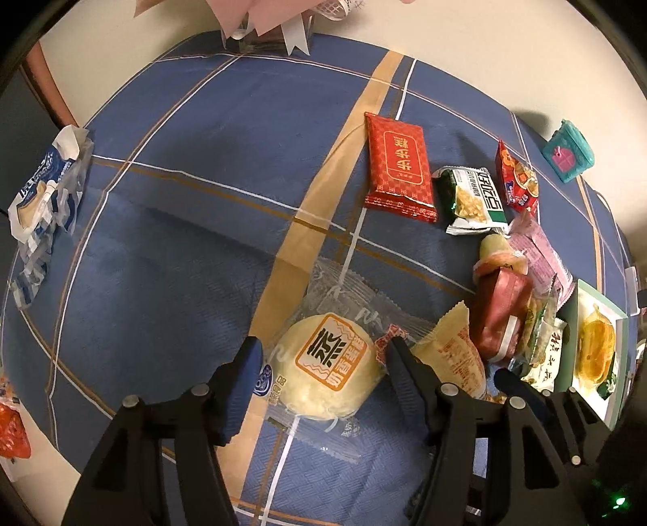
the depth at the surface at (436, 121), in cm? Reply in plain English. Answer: Looking through the camera, the surface at (436, 121) is about 21.8 cm away.
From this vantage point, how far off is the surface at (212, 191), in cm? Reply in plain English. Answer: The range from the camera to the surface at (212, 191) is 17.2 cm.
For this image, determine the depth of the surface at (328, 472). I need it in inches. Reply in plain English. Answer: The distance from the camera to the surface at (328, 472) is 5.1 in.
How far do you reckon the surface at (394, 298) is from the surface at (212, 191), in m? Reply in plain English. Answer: The 3D distance between the surface at (394, 298) and the surface at (212, 191) comes to 0.157 m.
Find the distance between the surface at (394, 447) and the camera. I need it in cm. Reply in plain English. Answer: The distance between the lens and the surface at (394, 447) is 13.8 cm.
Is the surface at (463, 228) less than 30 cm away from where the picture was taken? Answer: yes
